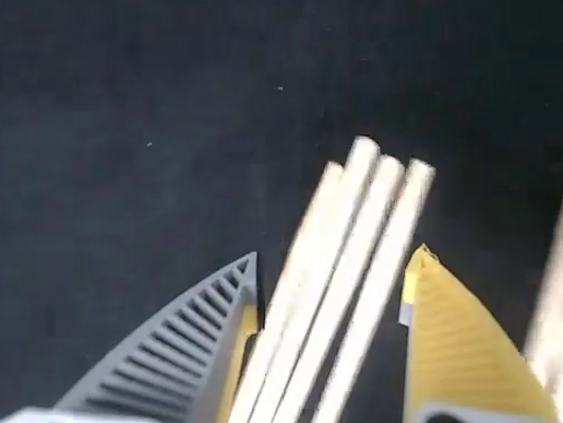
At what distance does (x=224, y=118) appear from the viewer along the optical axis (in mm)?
127

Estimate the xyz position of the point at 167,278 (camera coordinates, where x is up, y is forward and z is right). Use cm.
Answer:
(-1.9, 14.3, -3.3)

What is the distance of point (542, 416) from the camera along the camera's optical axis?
78mm

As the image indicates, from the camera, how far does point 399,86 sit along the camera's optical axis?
0.121 metres

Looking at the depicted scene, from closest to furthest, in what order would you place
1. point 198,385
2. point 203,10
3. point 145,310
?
point 198,385 → point 203,10 → point 145,310

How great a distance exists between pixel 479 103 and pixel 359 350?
7.7cm

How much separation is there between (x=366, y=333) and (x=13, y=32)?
0.405 feet

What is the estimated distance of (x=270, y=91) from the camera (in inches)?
4.87

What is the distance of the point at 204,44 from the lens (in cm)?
12.1

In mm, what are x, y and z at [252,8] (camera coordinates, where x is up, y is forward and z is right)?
(49, 118, -7)

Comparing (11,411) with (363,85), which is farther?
(11,411)

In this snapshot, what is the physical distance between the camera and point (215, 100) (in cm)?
12.5

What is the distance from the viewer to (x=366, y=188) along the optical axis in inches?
5.12

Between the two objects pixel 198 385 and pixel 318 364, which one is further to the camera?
pixel 318 364

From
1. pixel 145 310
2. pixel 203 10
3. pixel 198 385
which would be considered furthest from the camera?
pixel 145 310

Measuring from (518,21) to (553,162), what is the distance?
3.6cm

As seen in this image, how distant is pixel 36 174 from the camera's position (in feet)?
0.443

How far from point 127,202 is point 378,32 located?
0.079 meters

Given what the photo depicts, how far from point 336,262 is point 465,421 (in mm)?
65

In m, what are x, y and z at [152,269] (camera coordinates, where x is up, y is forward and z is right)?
(-0.016, 0.142, -0.037)

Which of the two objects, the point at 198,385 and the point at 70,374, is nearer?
the point at 198,385

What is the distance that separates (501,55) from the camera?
0.384 ft

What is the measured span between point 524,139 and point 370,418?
0.309 feet
